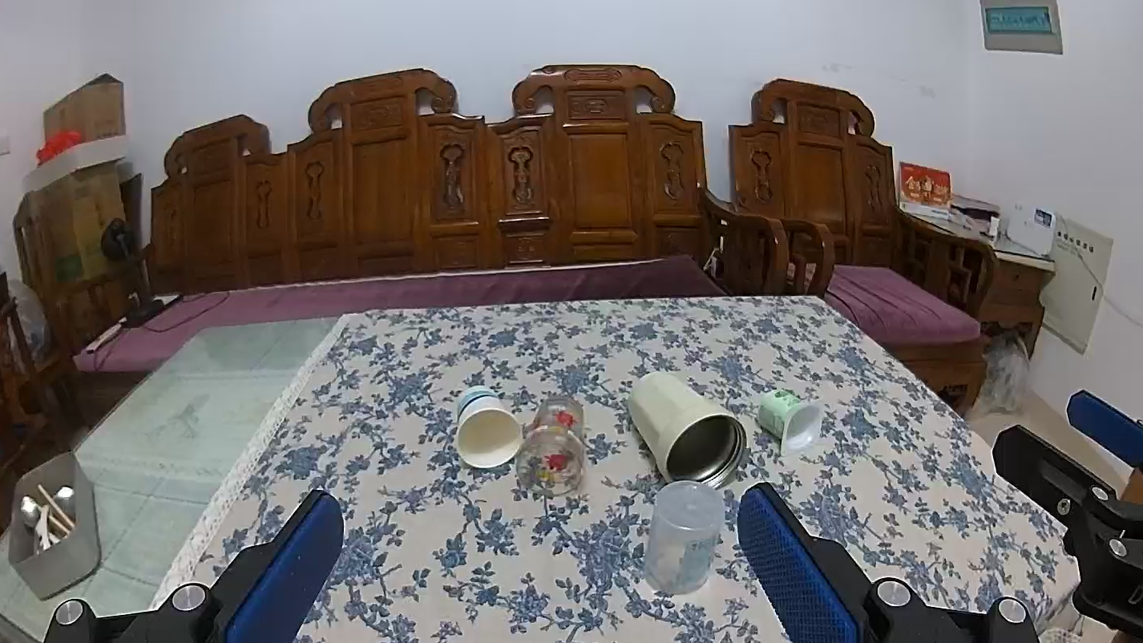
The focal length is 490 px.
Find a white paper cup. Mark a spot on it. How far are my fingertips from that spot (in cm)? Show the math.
Where the fingertips would meet: pixel (541, 481), depth ~ 13.1 cm
White paper cup: pixel (486, 438), depth ~ 51.1 cm
Ahead = object depth - fingertip depth = 51.1 - 13.1 = 38.0 cm
Right of the fingertips ~ -5.8 cm
Down from the fingertips ~ 5.6 cm
Straight-line distance = sqrt(ahead**2 + right**2 + down**2) = sqrt(38.0**2 + (-5.8)**2 + 5.6**2) = 38.8 cm
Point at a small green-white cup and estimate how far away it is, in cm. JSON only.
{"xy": [793, 421], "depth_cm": 49.8}
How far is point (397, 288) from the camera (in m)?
1.403
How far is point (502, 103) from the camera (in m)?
1.458
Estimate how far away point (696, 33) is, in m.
1.344
